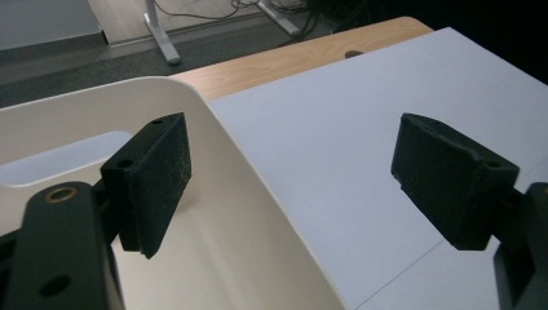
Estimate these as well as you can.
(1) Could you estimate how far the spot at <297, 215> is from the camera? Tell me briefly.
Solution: The spot at <297, 215> has a depth from the camera of 29.2 cm.
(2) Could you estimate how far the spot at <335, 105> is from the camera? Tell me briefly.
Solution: The spot at <335, 105> has a depth from the camera of 40.8 cm.
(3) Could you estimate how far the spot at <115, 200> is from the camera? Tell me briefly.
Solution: The spot at <115, 200> has a depth from the camera of 7.3 cm.
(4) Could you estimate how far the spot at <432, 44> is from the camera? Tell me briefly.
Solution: The spot at <432, 44> has a depth from the camera of 55.1 cm.
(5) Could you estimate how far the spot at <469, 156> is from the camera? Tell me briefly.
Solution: The spot at <469, 156> has a depth from the camera of 7.4 cm.
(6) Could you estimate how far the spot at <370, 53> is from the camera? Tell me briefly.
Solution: The spot at <370, 53> has a depth from the camera of 50.7 cm.
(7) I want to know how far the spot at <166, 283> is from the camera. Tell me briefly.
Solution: From the lens, the spot at <166, 283> is about 23.5 cm away.
